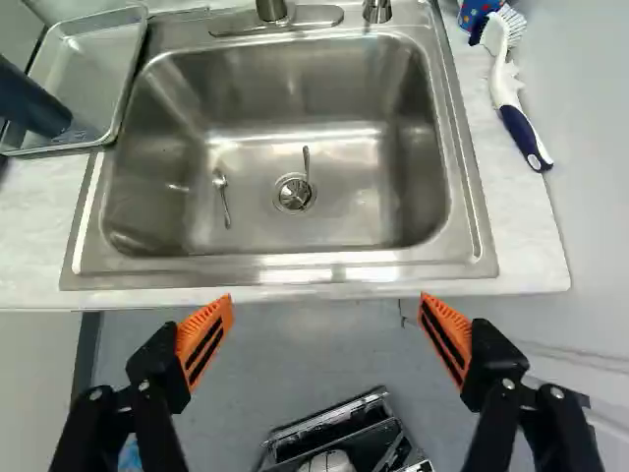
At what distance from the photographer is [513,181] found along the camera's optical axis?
327mm

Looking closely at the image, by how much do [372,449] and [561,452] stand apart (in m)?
1.22

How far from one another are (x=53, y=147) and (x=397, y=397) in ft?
4.38

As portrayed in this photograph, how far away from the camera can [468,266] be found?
0.31 metres

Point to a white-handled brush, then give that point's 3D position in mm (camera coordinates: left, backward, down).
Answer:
[510,92], at (-276, -337, -222)

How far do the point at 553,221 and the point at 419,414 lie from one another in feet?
3.54

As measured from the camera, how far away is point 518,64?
0.34 metres

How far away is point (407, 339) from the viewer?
1.08 metres

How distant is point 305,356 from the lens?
1.08m

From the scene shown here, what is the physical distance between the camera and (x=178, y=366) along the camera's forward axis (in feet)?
0.38

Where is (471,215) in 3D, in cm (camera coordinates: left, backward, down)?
(-20.5, -32.2, -3.9)

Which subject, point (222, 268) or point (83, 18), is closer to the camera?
point (222, 268)

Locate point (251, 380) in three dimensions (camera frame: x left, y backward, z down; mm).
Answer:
(325, -1066, 616)

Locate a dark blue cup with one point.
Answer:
(32, 100)

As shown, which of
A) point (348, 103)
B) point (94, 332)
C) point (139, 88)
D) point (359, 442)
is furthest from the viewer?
point (94, 332)

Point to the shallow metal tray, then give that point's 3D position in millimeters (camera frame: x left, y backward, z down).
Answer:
[96,61], at (433, -432, -351)

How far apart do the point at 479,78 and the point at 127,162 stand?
598mm

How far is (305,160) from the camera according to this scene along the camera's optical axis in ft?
1.80

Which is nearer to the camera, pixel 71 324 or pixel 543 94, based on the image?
pixel 543 94

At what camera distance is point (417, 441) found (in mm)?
1020
